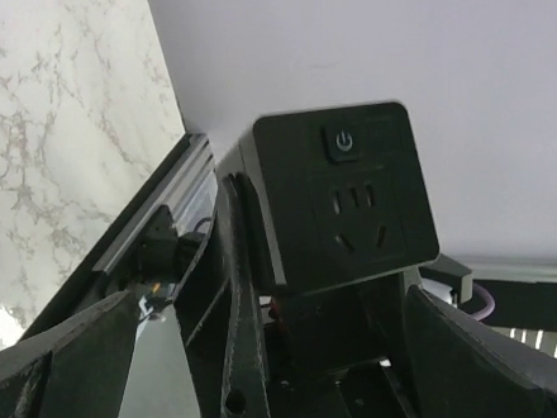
Q1. Can you tell how far the spot at pixel x=170, y=79 is from the camera?
[1] 801 millimetres
[2] 2070 millimetres
[3] 1288 millimetres
A1. 1

Q2. For this image, is the camera closer to the spot at pixel x=86, y=134 or not, when compared with the spot at pixel x=315, y=284?
[1] Yes
[2] No
A2. 2

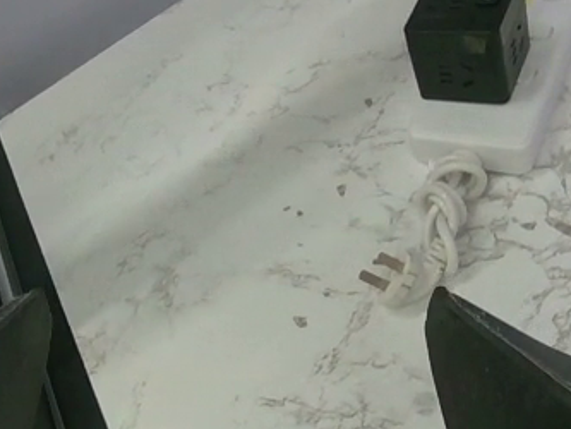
Q3. Can you tell how far the spot at pixel x=561, y=249 is from the camera?
[1] 204 millimetres
[2] 761 millimetres
[3] 394 millimetres
A3. 3

Q4. For this image, is the camera closer to the spot at pixel x=57, y=270 or not, when compared with the spot at pixel x=40, y=21?
[1] No
[2] Yes
A4. 2

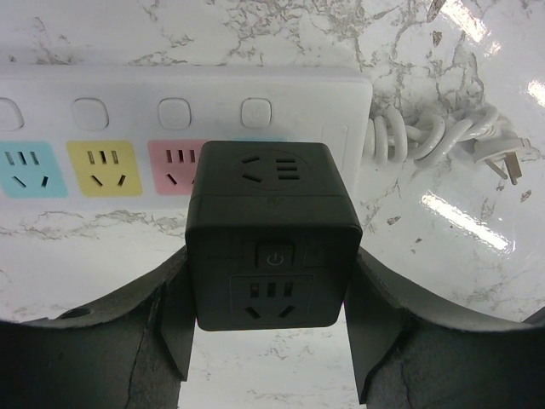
Q5. Can you tell how far the spot at pixel x=31, y=131 is from the camera?
[1] 169 millimetres
[2] 814 millimetres
[3] 370 millimetres
[4] 77 millimetres
A5. 1

Q6. For this image, is the camera closer to the spot at pixel x=113, y=111 or not, when compared with the spot at pixel x=387, y=143?
[1] No
[2] Yes
A6. 2

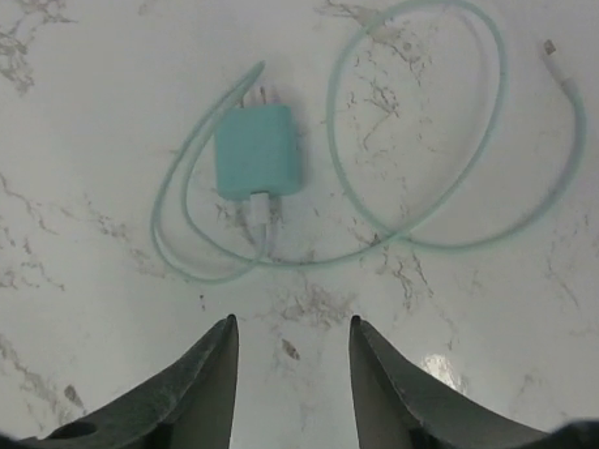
Q7. Can you tell how far the spot at pixel x=20, y=376 is from the camera?
[1] 576 millimetres
[2] 1151 millimetres
[3] 289 millimetres
A7. 3

